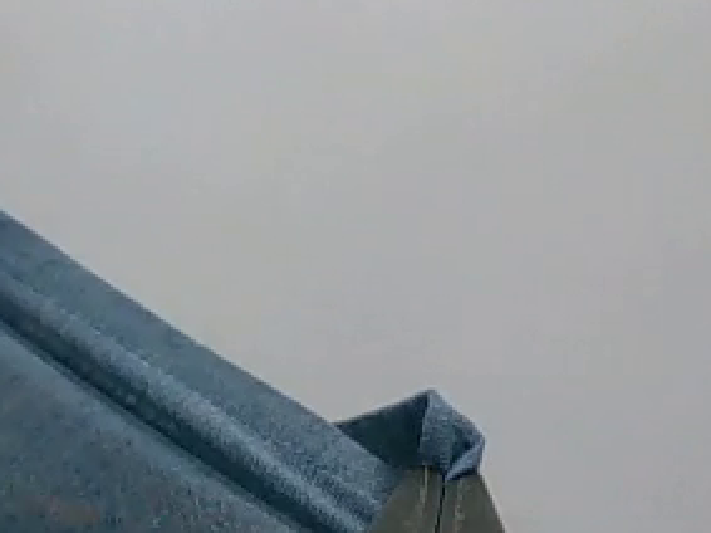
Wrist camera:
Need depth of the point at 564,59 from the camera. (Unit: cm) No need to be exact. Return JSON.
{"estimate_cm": 69}
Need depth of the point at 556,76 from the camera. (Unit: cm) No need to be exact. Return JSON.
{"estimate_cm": 69}
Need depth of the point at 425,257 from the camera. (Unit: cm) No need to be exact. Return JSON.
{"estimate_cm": 71}
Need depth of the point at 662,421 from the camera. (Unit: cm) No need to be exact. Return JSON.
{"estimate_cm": 60}
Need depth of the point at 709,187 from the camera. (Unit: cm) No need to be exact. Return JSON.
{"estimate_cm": 63}
